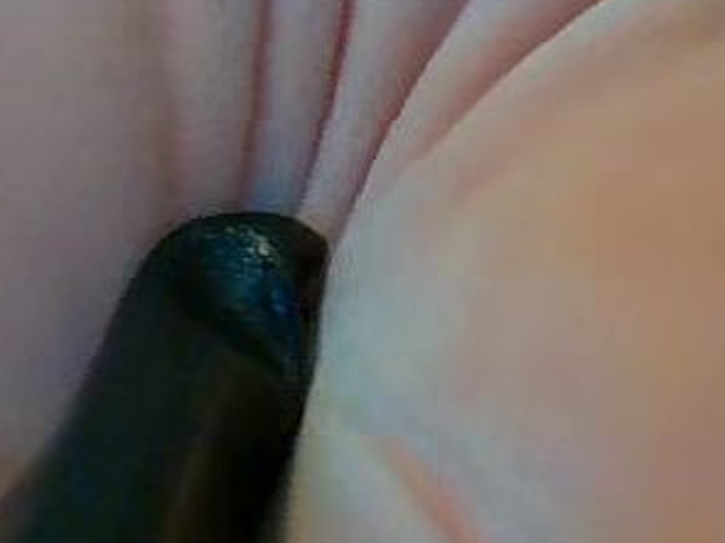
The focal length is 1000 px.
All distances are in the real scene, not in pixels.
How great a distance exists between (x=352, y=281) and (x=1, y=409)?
2.8 cm

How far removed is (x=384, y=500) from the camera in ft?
0.22

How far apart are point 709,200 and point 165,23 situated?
0.153 feet

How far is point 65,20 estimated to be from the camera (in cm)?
8.3

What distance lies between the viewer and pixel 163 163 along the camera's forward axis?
0.280 ft

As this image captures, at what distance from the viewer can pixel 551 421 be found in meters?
0.07

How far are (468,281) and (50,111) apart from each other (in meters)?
0.04

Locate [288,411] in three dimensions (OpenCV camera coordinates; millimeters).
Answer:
(-5, 10, 76)

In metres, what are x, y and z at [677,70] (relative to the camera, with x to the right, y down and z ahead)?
(0.023, -0.015, 0.072)

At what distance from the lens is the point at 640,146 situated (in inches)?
2.75

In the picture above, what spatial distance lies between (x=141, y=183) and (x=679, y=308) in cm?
4.5

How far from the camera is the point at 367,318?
76 millimetres

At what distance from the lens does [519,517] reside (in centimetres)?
6.3

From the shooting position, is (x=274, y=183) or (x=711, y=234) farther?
(x=274, y=183)

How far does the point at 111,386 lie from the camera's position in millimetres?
71

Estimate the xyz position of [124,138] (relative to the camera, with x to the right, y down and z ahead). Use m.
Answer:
(-0.020, -0.011, 0.084)

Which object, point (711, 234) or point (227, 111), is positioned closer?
point (711, 234)

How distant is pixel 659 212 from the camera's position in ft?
0.22

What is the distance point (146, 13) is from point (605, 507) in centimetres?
5.4
